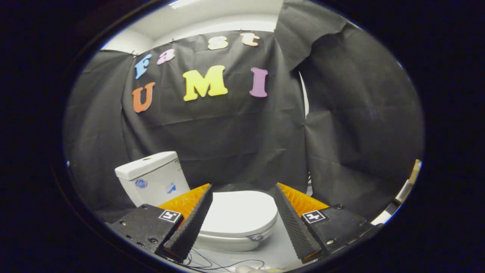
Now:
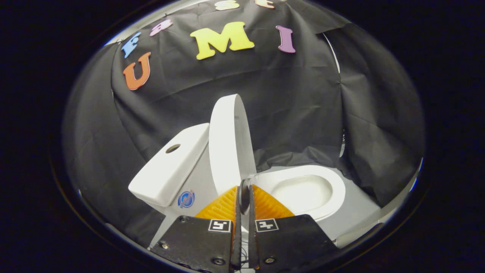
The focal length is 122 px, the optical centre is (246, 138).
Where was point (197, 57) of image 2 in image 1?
[184, 98]
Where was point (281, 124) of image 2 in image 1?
[248, 163]
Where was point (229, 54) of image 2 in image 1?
[207, 99]
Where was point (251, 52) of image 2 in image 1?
[225, 98]
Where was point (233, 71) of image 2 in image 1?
[210, 115]
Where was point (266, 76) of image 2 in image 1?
[236, 121]
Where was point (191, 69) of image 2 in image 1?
[179, 107]
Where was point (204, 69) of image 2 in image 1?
[187, 109]
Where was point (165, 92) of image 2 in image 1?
[159, 122]
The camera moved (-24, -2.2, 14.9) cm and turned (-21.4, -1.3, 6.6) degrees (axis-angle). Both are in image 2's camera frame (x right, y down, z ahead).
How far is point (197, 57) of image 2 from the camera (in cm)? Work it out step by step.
In image 1: (184, 98)
Lens distortion: too large to triangulate
Depth ≈ 56.7 cm
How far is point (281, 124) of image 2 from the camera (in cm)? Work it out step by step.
In image 1: (248, 163)
Lens distortion: too large to triangulate
Depth ≈ 99.1 cm
